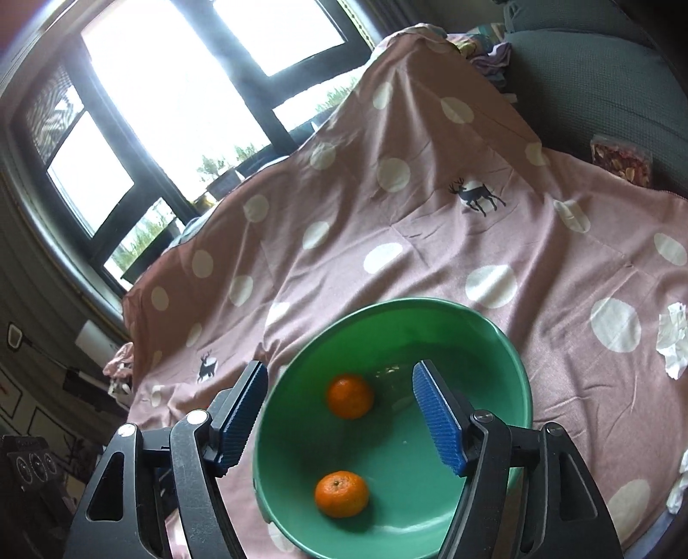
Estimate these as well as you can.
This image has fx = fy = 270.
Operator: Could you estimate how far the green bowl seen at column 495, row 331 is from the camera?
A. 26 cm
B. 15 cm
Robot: B
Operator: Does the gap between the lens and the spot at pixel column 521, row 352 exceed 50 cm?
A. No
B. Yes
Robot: A
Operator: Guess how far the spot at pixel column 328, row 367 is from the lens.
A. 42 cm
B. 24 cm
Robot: B
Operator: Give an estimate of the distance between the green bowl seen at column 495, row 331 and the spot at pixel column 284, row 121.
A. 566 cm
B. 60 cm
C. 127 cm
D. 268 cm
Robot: C
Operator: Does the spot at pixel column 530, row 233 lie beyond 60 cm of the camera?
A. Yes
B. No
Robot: B
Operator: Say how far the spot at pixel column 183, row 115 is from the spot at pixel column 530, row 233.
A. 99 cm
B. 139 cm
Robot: B
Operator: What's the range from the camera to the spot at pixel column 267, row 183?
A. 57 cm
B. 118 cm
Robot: A
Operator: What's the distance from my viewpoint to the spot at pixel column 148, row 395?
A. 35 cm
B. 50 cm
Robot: B
